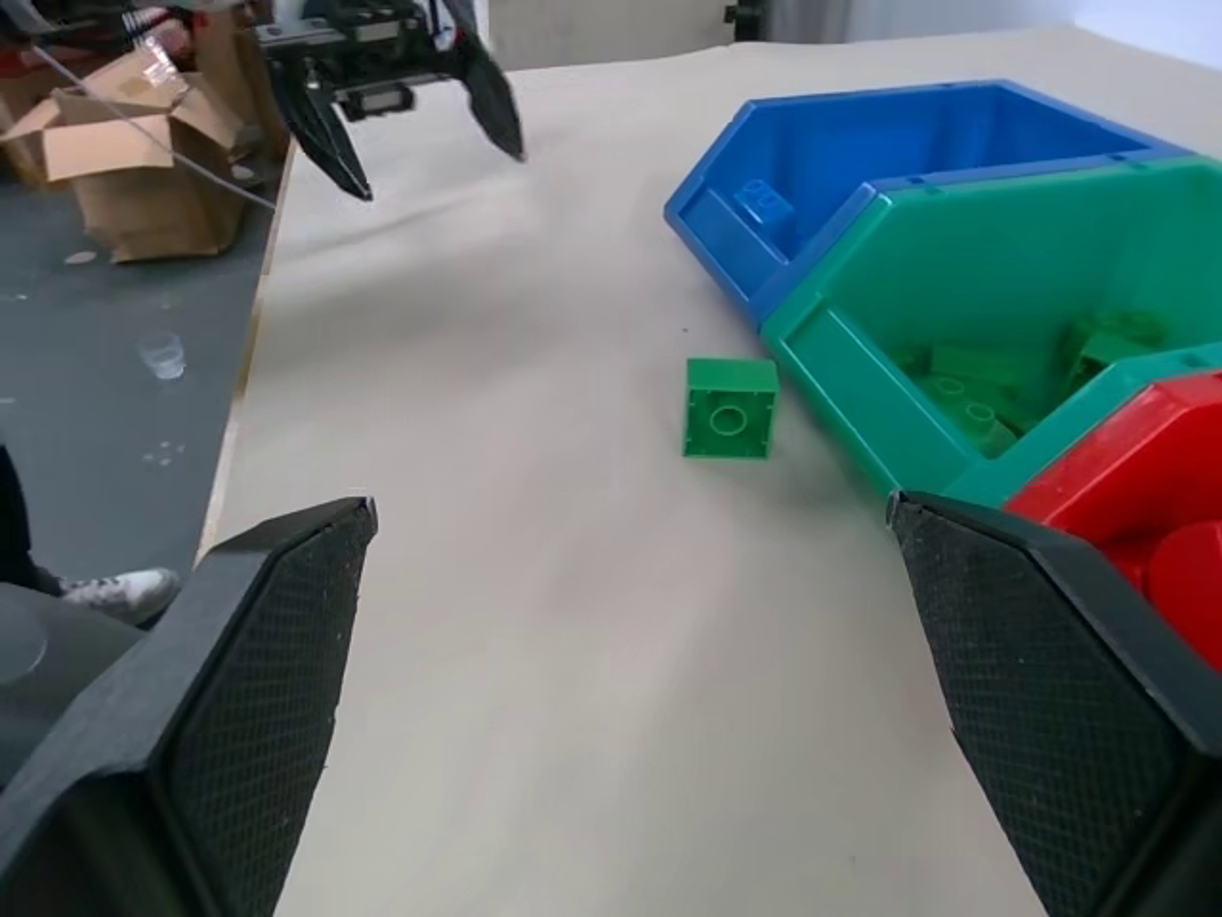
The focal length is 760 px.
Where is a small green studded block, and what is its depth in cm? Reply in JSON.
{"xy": [732, 392], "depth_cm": 26.7}
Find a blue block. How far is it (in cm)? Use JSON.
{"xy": [795, 167], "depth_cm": 37.8}
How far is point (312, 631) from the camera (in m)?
0.079
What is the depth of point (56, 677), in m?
0.382
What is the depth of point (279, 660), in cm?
7.1
